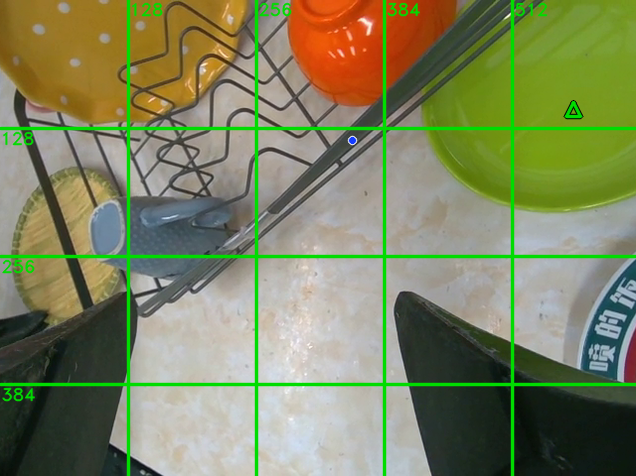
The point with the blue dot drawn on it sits 4.1 inches from the gripper's fingertips.
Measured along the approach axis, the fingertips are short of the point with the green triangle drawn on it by 5.3 inches.
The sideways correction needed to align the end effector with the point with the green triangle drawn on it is 6.9 inches right.
